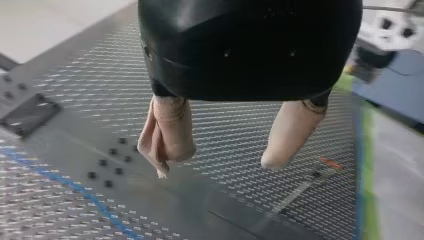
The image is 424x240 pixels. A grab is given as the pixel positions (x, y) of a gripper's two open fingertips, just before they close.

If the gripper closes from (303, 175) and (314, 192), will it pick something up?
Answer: Yes

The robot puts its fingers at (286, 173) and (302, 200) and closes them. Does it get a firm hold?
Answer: No

